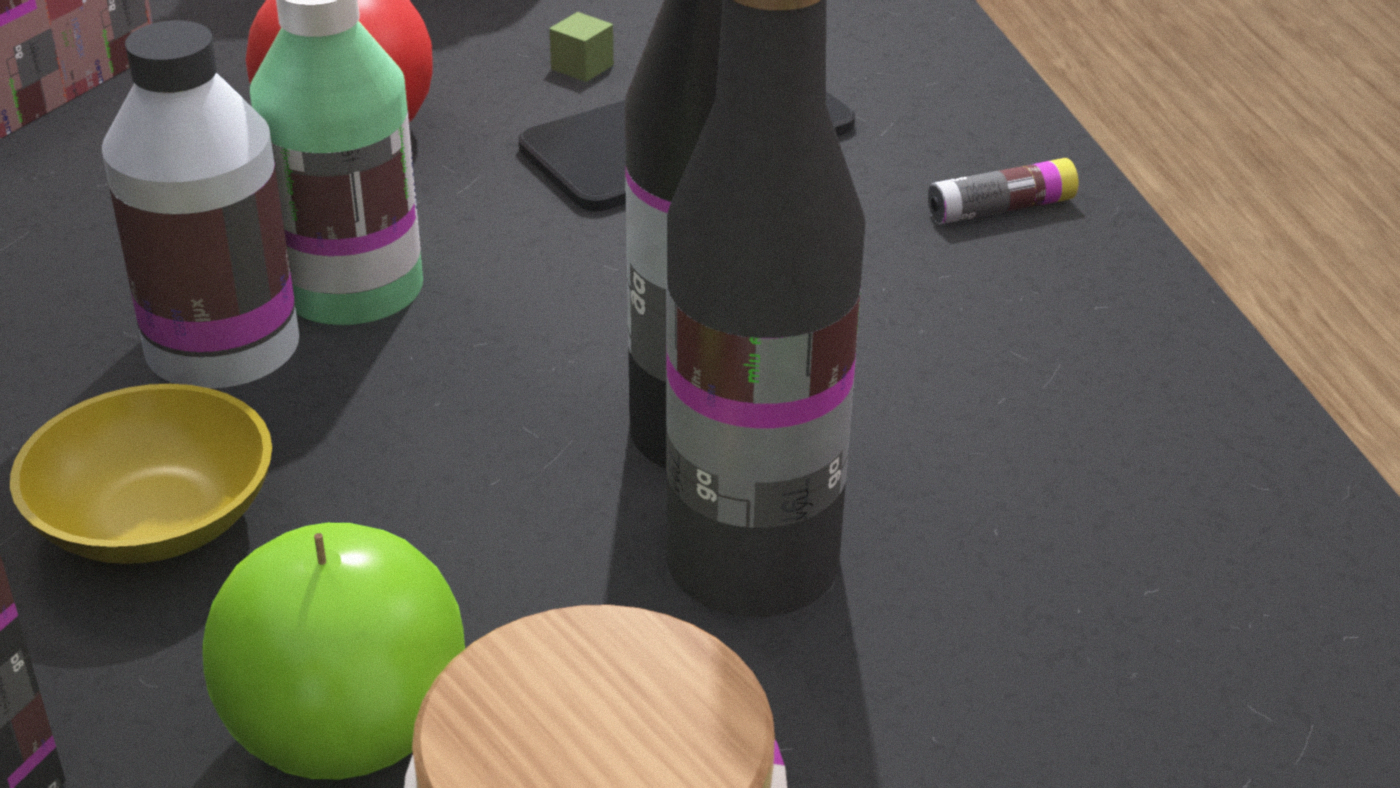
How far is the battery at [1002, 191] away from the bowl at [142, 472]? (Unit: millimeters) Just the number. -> 379
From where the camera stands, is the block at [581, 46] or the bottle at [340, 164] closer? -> bottle
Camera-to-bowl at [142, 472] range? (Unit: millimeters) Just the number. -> 682
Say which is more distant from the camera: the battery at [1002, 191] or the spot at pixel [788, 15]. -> battery at [1002, 191]
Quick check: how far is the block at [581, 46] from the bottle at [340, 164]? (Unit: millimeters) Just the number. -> 228
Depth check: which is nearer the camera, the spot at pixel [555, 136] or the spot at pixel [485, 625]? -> spot at pixel [485, 625]
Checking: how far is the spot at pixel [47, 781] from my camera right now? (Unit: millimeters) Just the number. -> 564
